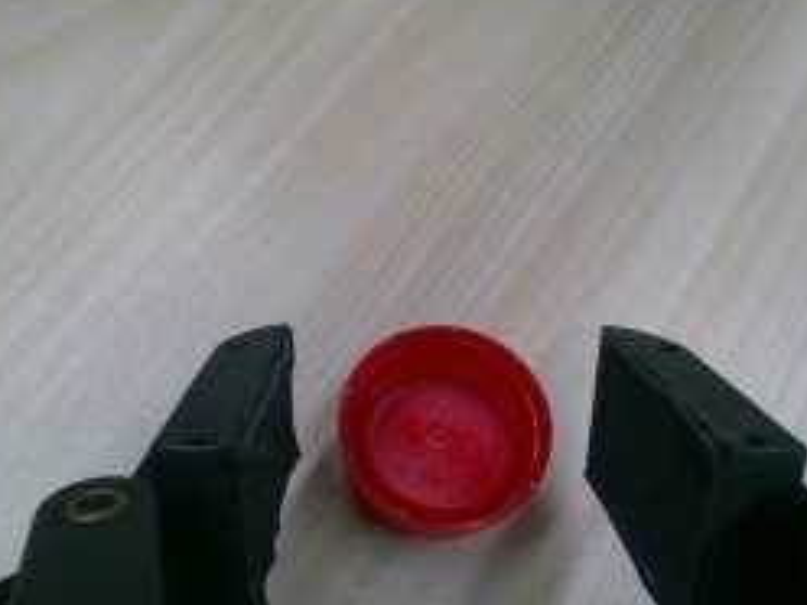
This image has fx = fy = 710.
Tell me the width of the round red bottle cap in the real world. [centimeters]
3.4 centimeters
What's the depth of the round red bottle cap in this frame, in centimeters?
12.0 centimeters
